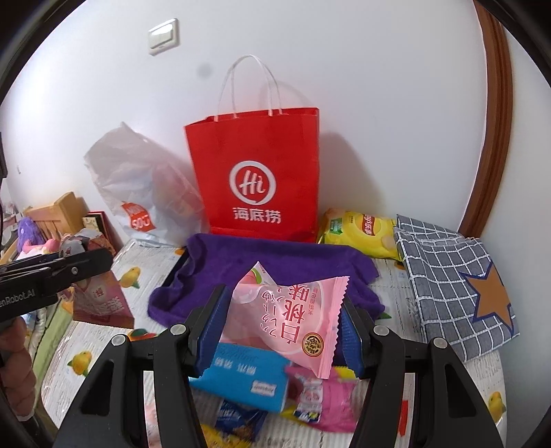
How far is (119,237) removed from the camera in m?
0.708

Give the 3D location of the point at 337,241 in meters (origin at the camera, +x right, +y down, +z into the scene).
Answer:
(0.111, 0.014, 0.403)

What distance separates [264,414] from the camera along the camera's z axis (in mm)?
190

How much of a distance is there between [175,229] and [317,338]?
420mm

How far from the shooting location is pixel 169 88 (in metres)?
0.357

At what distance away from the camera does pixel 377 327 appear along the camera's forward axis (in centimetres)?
7.4

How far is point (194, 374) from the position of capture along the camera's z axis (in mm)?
61

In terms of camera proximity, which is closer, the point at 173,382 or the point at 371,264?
the point at 173,382

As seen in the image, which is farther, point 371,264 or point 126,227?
point 126,227

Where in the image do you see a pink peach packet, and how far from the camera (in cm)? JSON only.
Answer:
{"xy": [293, 320], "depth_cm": 9.4}

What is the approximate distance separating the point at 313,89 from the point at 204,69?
236 mm

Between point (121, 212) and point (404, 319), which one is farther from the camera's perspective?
point (121, 212)

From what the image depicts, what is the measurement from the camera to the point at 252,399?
17.7 centimetres

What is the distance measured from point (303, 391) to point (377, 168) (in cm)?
43.5

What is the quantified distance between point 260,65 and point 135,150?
0.976ft

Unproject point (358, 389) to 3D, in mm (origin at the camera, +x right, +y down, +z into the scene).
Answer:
(106, 208, 216)

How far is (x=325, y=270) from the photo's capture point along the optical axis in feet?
1.249

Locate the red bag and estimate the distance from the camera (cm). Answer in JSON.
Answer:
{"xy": [255, 172], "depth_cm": 34.1}

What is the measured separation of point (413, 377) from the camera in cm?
20.7
